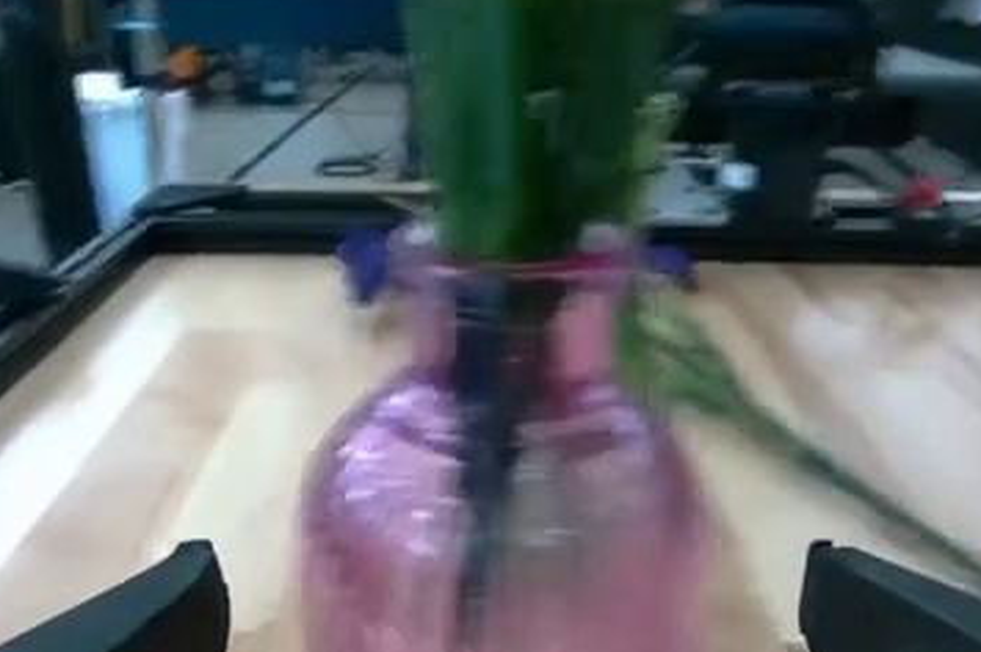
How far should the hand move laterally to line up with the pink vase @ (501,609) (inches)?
0.1 to the left
